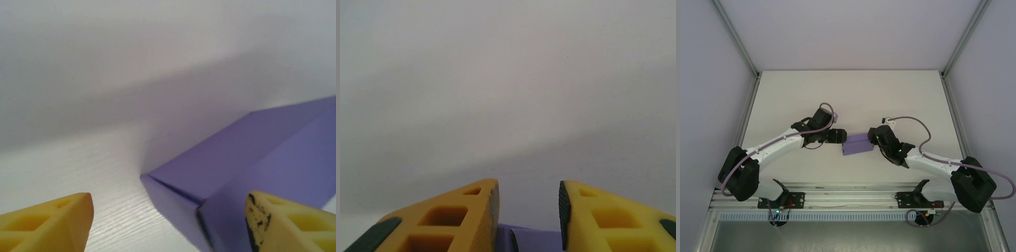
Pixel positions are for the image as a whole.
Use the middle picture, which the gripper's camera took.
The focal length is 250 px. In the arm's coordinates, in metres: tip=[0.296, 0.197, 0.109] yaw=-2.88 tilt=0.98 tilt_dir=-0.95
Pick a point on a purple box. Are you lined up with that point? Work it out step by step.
Purple box: pixel (531, 241)
Spot straight below the gripper: (598, 205)
Error right in the picture: about -0.049 m
Error up in the picture: about -0.023 m
Picture right, in the arm's axes = (cos(yaw), sin(yaw)) = (cos(-2.88), sin(-2.88)) = (-0.966, -0.259)
Picture up, in the arm's axes = (-sin(yaw), cos(yaw)) = (0.259, -0.966)
Move = error right * picture right + error up * picture up = -0.049 * (-0.966, -0.259) + (-0.023) * (0.259, -0.966) = (0.041, 0.035) m
Target = tip + move = (0.296, 0.197) + (0.041, 0.035) = (0.337, 0.232) m
Length of the move = sqrt(0.041^2 + 0.035^2) = 0.054 m
Lined up (within 0.02 m)? 0.054 >= 0.02, so no
